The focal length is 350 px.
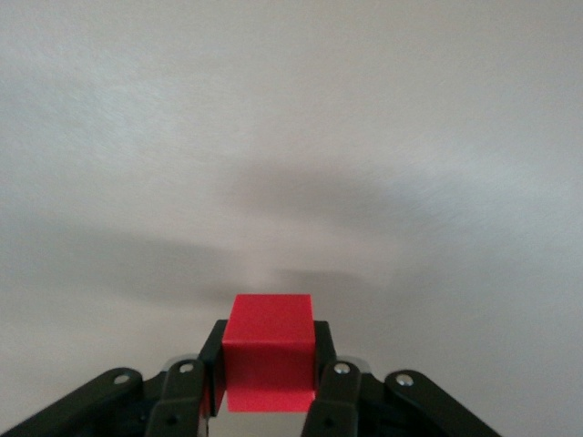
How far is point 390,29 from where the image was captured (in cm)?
18.0

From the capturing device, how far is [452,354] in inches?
8.62

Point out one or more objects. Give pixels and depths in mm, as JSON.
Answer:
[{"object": "red cube", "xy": [268, 362], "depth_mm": 134}]

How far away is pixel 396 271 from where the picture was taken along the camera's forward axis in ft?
0.673

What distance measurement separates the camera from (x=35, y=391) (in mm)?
203

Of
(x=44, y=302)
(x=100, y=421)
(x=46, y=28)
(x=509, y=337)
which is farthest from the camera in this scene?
(x=509, y=337)

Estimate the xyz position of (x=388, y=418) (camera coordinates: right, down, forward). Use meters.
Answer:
(0.028, 0.058, 0.104)

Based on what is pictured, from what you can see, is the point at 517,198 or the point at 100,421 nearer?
the point at 100,421

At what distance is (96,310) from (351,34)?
206 millimetres

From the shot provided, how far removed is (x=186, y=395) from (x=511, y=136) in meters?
0.207

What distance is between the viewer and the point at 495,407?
229 millimetres

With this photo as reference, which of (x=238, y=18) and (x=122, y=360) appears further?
(x=122, y=360)

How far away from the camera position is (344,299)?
0.206 meters

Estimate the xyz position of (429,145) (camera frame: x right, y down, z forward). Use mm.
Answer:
(74, -42, 193)

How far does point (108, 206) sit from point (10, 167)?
53 mm

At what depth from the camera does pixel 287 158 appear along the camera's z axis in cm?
18.8

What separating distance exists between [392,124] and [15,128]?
0.197 meters

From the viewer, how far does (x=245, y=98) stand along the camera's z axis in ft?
0.592
